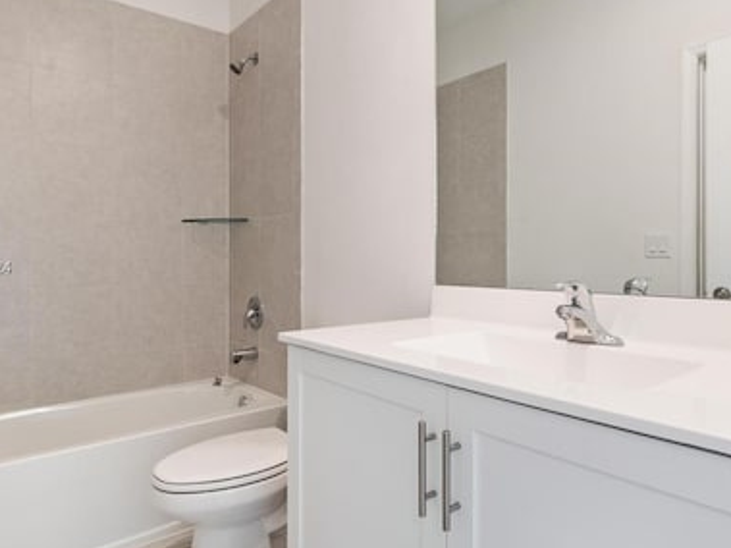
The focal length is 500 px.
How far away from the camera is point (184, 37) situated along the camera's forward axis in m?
2.58

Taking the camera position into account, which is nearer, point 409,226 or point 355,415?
point 355,415

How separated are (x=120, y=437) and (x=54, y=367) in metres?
0.63

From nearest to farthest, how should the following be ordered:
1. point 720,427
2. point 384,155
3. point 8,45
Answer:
point 720,427 < point 384,155 < point 8,45

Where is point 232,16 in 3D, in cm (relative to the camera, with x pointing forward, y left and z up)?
(268, 70, 137)

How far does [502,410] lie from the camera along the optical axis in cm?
72

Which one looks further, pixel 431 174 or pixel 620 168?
pixel 431 174

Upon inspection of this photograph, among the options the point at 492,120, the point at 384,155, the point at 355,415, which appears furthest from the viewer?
the point at 384,155

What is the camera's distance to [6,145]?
7.02ft

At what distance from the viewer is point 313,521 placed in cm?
111

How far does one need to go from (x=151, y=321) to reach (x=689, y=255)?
2.29 meters

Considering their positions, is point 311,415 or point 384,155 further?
point 384,155

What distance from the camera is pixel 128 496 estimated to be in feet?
6.11

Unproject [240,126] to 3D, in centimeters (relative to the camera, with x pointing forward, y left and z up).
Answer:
(262, 64, 76)

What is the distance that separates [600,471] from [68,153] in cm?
244

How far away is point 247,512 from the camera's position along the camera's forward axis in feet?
5.05

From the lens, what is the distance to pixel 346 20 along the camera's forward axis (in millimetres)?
1849

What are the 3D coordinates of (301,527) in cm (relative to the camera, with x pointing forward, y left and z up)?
(115, 14, -57)

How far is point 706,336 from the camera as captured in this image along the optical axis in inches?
37.7

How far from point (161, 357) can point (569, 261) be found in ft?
6.74

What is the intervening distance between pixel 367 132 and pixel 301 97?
52 cm

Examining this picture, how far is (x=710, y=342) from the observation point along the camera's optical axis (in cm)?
95

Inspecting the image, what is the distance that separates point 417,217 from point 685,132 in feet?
2.50
